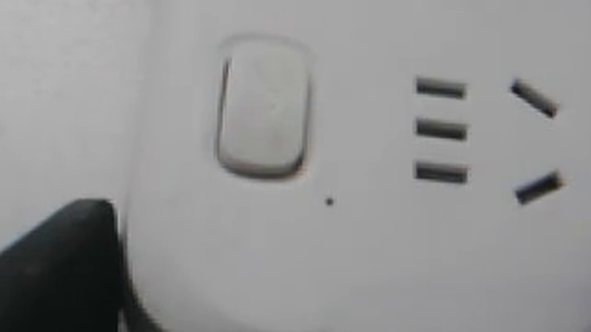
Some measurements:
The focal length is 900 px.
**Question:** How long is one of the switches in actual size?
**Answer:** 0.019 m

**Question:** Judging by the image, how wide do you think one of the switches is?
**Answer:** 0.011 m

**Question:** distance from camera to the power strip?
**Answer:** 0.115 m

